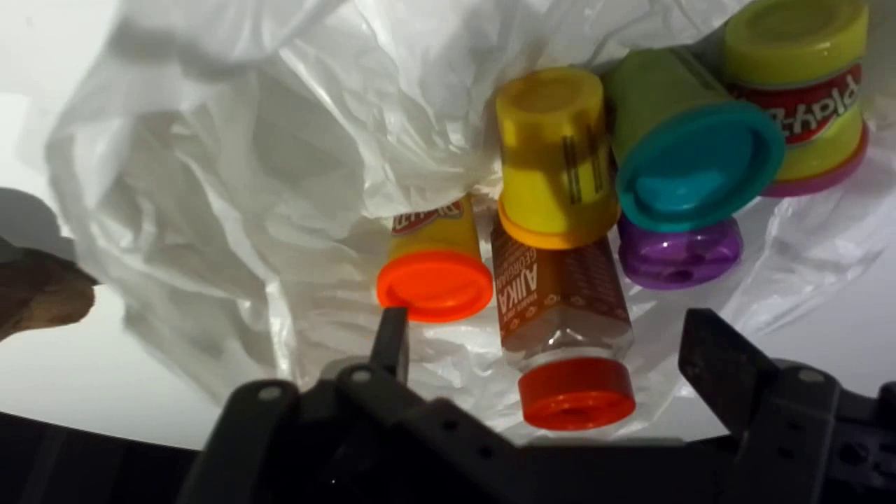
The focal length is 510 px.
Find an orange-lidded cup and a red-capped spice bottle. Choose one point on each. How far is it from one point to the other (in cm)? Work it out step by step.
Orange-lidded cup: pixel (441, 280), depth ≈ 21.5 cm
Red-capped spice bottle: pixel (563, 308), depth ≈ 20.2 cm
Difference in the image plane ≈ 4.9 cm
Depth difference = 21.5 - 20.2 = 1.3 cm
Distance = √(difference in the image plane² + depth difference²) = √(4.9² + 1.3²) = 5.1 cm
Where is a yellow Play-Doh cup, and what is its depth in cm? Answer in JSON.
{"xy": [805, 98], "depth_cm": 16.1}
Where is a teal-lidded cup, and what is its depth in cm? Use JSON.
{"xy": [700, 164], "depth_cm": 16.3}
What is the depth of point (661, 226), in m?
0.18
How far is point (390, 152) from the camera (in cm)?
19.1
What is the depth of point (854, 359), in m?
0.44
